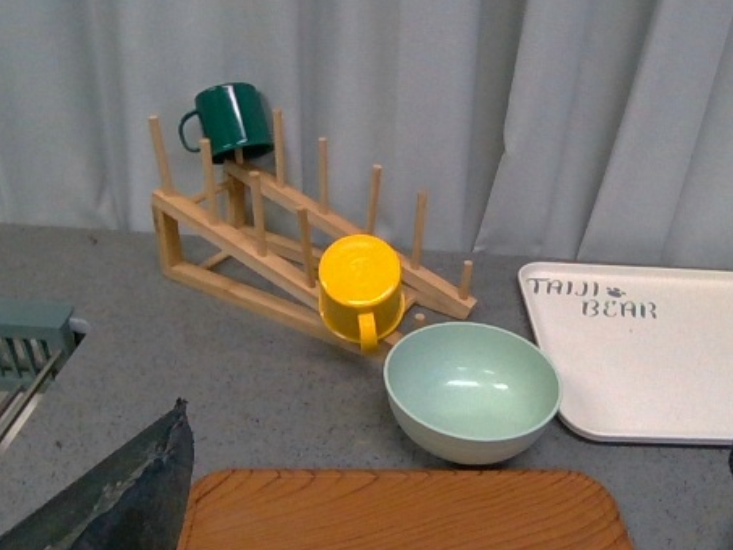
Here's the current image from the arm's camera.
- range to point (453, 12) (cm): 64.0
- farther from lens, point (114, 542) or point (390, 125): point (390, 125)
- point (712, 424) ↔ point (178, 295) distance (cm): 52.5
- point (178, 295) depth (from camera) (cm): 68.4
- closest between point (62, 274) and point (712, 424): point (712, 424)
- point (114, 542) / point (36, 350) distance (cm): 63.5
